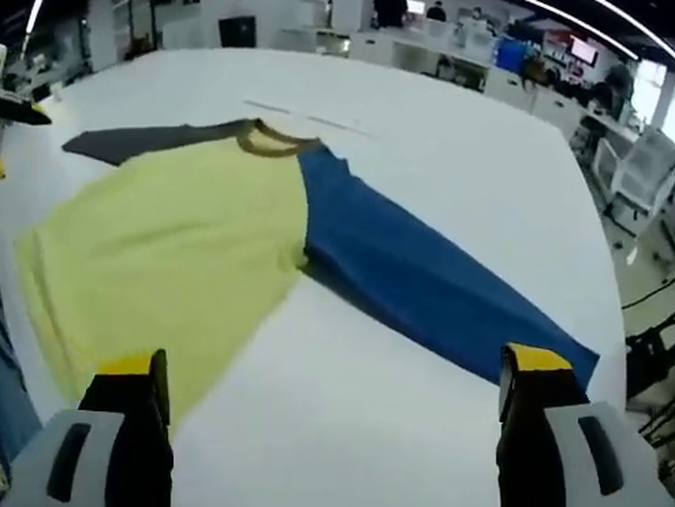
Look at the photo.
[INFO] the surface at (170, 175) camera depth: 33.0cm
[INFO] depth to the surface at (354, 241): 27.4cm
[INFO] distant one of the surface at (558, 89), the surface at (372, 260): the surface at (558, 89)
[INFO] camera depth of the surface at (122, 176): 32.0cm
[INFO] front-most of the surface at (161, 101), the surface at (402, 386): the surface at (402, 386)
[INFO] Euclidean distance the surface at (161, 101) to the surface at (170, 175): 41.0cm
